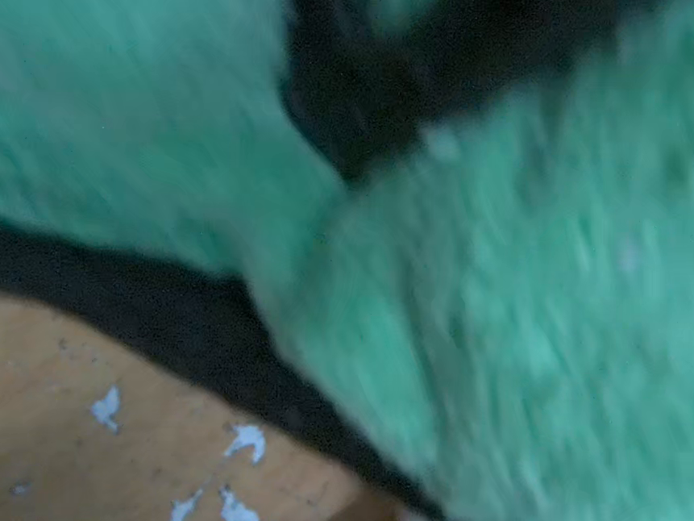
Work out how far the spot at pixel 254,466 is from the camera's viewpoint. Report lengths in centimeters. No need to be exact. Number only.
10

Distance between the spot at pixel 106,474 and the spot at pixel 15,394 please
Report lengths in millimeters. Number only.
22

